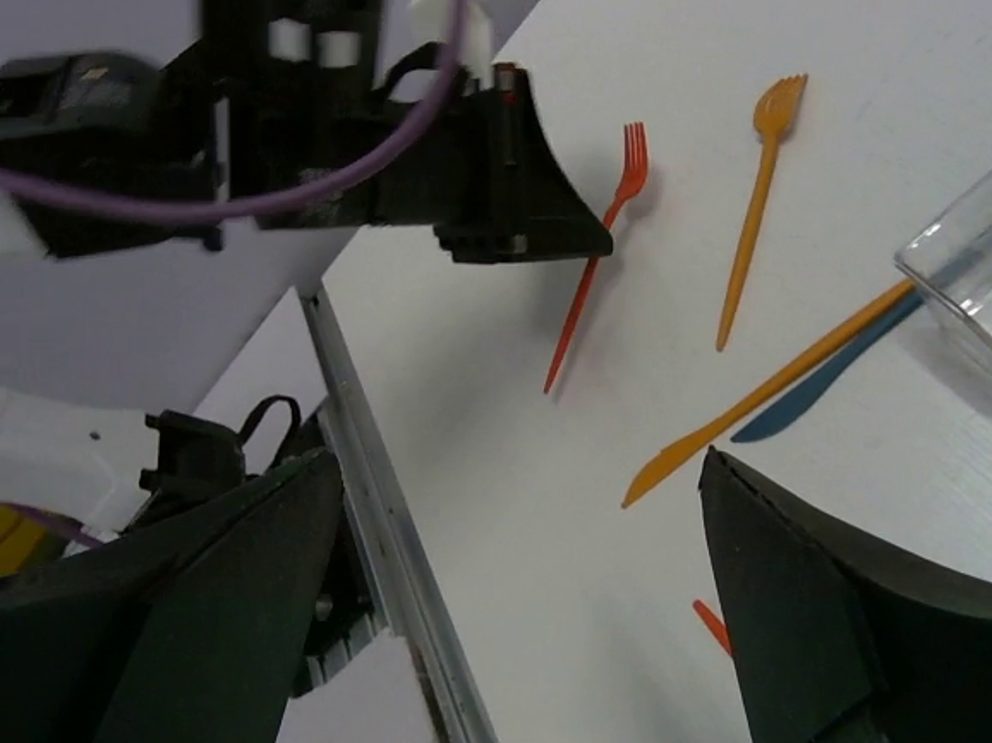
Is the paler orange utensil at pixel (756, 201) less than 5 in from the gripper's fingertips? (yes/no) no
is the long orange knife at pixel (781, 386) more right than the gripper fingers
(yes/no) yes
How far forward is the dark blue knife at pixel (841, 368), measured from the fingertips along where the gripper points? about 5.2 in
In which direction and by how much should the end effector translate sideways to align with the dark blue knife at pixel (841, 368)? right 5.8 in
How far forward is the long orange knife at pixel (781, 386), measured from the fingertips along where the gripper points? about 5.3 in
